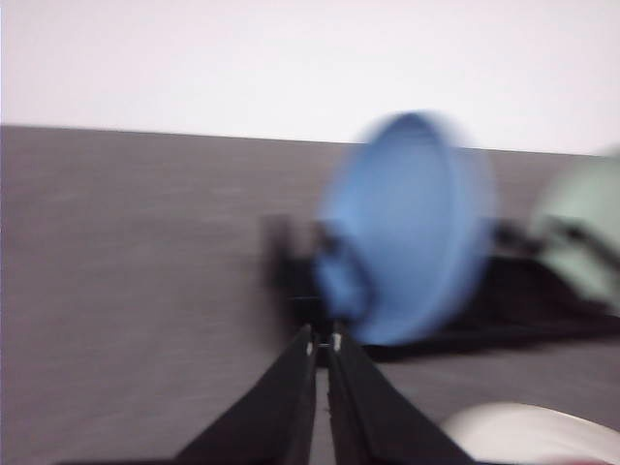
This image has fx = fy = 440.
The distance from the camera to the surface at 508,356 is 40.4 cm.
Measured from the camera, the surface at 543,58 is 80.7 cm away.
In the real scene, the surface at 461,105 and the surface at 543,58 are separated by 16.7 cm, point to point.
